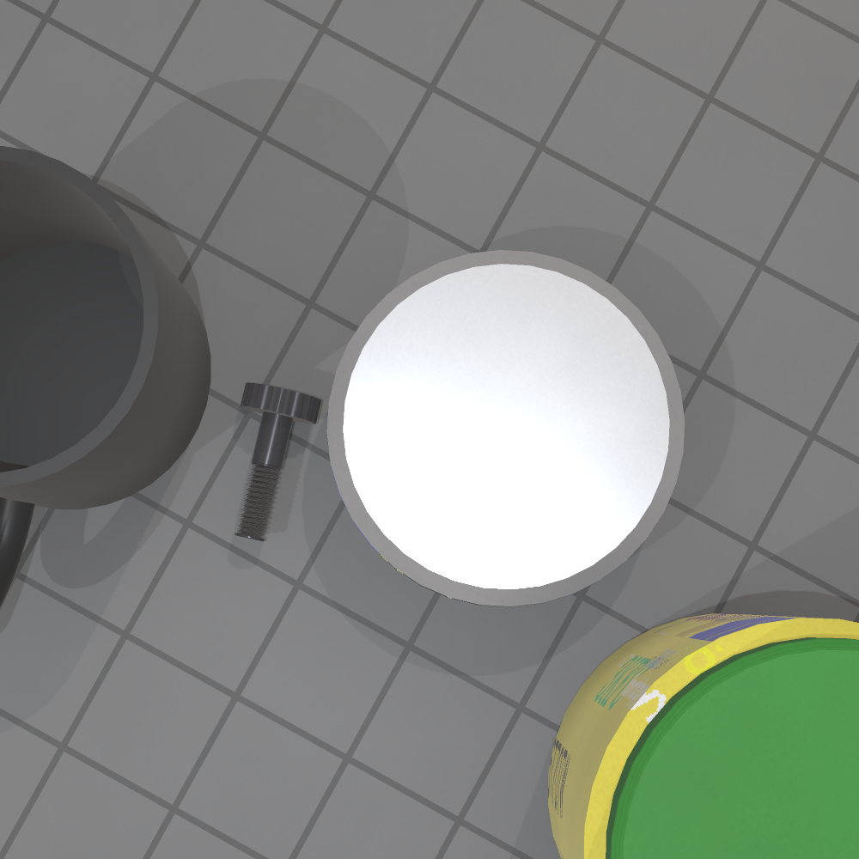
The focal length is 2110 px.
Query: Pixel (741, 830) vs the bolt seen at (271, 447): is the first one nearer the camera?
Result: yes
Query: Pixel (87, 446) vs the can seen at (505, 428): is the first one nearer the camera?
Result: yes
Query: Pixel (777, 43) vs pixel (167, 306): is the first one nearer the camera?
Result: no
Query: Checking: how far is pixel (302, 224) from my camera right now? A rough figure will do.
Result: 54 cm, roughly.
Query: Estimate the distance between the camera and pixel (497, 677). A rough figure will do.
Result: Somewhere near 53 cm.
